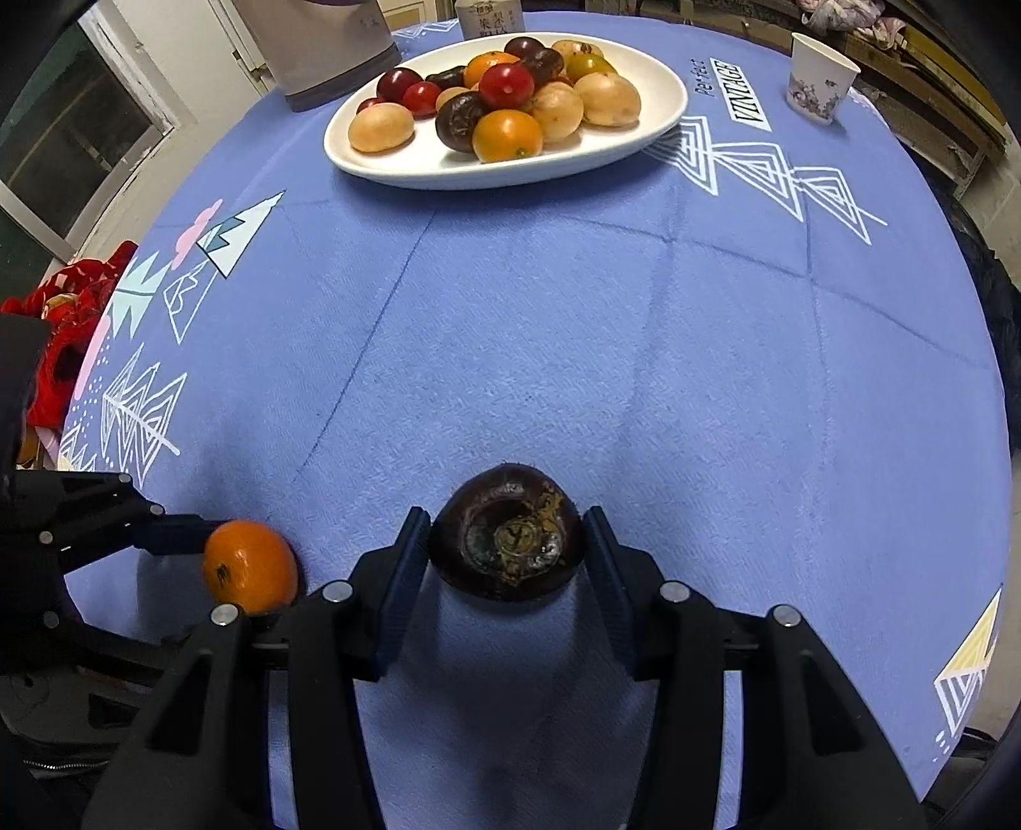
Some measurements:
Input: Planning a pinch grasp on the dark fruit at pixel (x=505, y=537): how wide is it? (Unit: mm)
Output: 44 mm
Input: Let me know the depth of the orange at pixel (x=249, y=569). (Unit: mm)
Output: 123 mm
Input: Which of the white plate at pixel (x=448, y=174) and the dark fruit at pixel (x=505, y=537) is at the greater distance from the camera?
Output: the white plate
